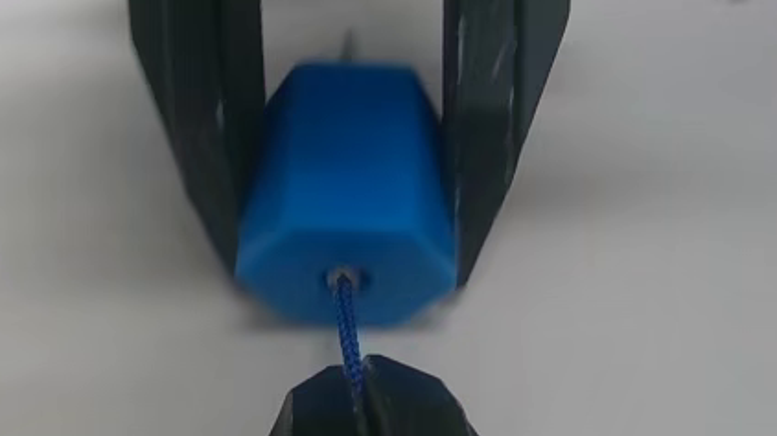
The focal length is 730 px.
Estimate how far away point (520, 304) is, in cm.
11.6
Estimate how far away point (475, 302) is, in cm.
11.7
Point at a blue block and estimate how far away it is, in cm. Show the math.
Pixel: (348, 192)
Edge pixels: (253, 191), (442, 196)
Apparent span = sqrt((442 - 253)**2 + (196 - 191)**2) = 189 px
Real span ~ 2.6 cm
Depth = focal length * real span / apparent span = 730 * 2.6 / 189 = 10.0 cm
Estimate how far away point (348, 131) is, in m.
0.099
